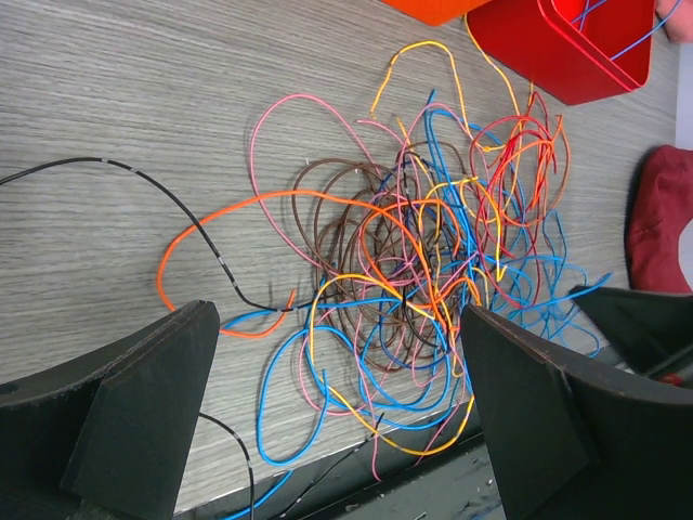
What is the Euclidean distance between the spot at <560, 444> and the spot at <117, 229>, in metres?
Answer: 0.177 meters
quick q: the spot at <470, 16> farther from cam than the spot at <117, 229>?
Answer: yes
The spot at <69, 303> vs the spot at <72, 471>: how much deeper into the scene is the first, in metres?
Answer: 0.101 meters
Estimate, in the real 3D scene, the distance from the spot at <72, 471> to the spot at <470, 16>. [metres]
Answer: 0.348 meters
